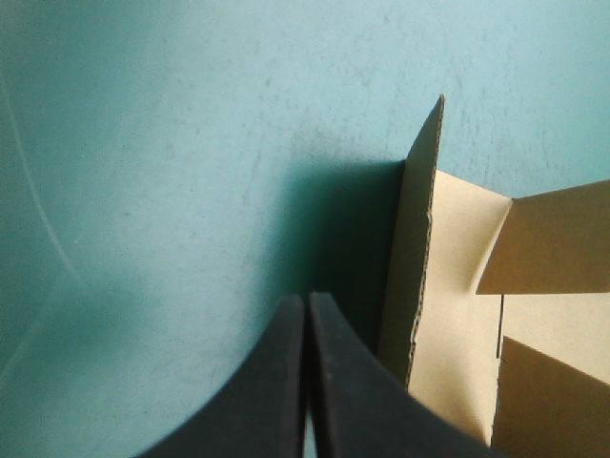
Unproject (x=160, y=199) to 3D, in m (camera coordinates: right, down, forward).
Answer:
(-0.075, -0.003, 0.253)

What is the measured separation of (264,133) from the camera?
287 millimetres

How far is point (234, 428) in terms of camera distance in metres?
0.065

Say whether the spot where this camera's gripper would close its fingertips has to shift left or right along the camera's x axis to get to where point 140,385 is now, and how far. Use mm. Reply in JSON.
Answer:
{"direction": "left", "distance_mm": 81}

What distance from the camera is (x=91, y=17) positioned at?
249 millimetres

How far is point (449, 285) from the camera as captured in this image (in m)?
0.334

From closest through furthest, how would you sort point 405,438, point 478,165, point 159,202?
point 405,438 < point 159,202 < point 478,165

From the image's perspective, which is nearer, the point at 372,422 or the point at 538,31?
the point at 372,422

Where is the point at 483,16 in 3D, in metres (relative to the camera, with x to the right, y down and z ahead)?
(0.152, -0.157, 0.396)

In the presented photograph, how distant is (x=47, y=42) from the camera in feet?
0.779

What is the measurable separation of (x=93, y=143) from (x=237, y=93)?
86 mm

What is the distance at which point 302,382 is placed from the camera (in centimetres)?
9.7

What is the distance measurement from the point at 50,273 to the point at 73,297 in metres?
0.015

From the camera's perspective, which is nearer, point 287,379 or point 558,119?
point 287,379

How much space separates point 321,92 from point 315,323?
0.234m

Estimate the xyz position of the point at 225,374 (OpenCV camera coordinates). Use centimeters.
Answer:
(-4.1, 9.1, 25.6)

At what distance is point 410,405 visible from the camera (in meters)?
0.071

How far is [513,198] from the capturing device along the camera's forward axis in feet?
1.233

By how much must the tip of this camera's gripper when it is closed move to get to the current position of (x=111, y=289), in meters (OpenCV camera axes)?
(-0.096, 0.010, 0.116)

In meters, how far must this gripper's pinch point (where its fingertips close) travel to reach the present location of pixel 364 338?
0.191

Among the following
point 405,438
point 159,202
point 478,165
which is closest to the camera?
point 405,438

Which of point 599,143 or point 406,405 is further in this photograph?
point 599,143

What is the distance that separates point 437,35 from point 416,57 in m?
0.031

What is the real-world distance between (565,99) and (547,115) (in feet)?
0.111

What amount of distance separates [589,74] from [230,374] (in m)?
0.432

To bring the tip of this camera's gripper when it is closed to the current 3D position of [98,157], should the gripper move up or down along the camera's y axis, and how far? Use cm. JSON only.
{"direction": "up", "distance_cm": 5.6}

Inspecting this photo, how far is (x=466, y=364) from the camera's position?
12.96 inches
